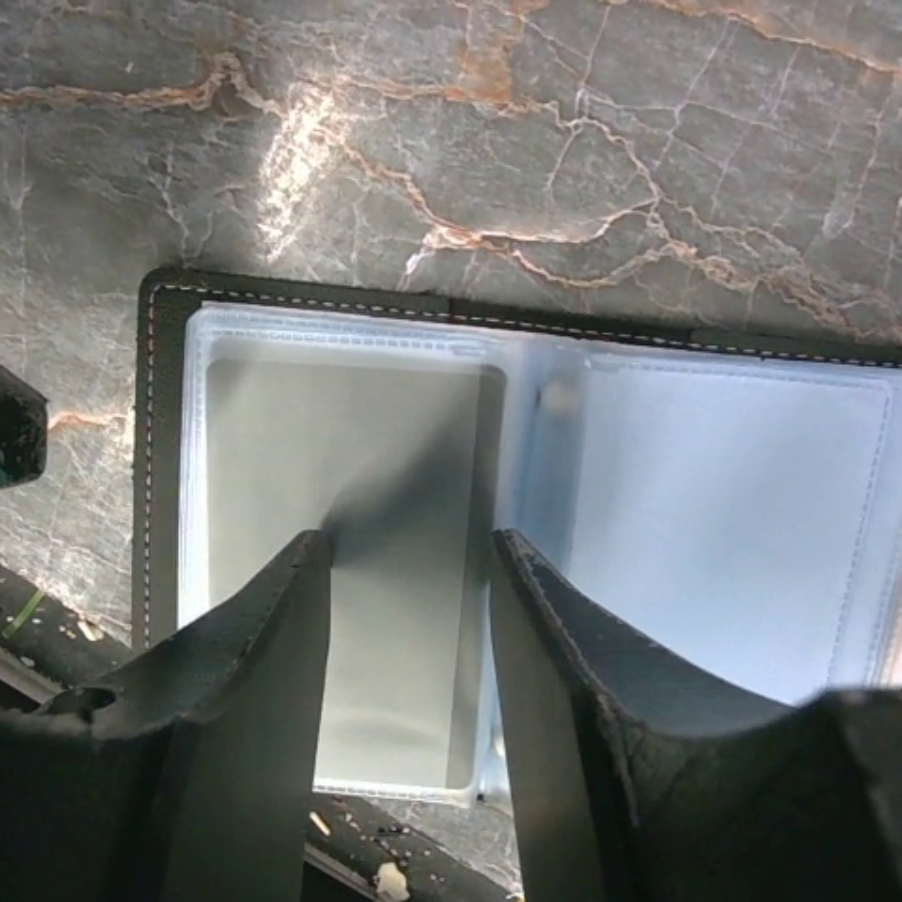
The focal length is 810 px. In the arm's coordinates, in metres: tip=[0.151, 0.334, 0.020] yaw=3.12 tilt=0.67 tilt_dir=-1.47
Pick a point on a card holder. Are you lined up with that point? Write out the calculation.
Card holder: at (739, 478)
Going straight down, the gripper lands at: (414, 536)
Offset right in the picture ~ 0.060 m
Offset up in the picture ~ 0.012 m
Picture right, in the arm's axes = (cos(yaw), sin(yaw)) = (cos(3.12), sin(3.12)) = (-1.000, 0.022)
Picture up, in the arm's axes = (-sin(yaw), cos(yaw)) = (-0.022, -1.000)
Move = offset right * picture right + offset up * picture up = 0.060 * (-1.000, 0.022) + 0.012 * (-0.022, -1.000) = (-0.060, -0.011) m
New position = tip + move = (0.151, 0.334) + (-0.060, -0.011) = (0.091, 0.323) m
Distance to move = sqrt((-0.060)**2 + (-0.011)**2) = 0.061 m
Lined up (within 0.02 m)? 0.061 >= 0.02, so no
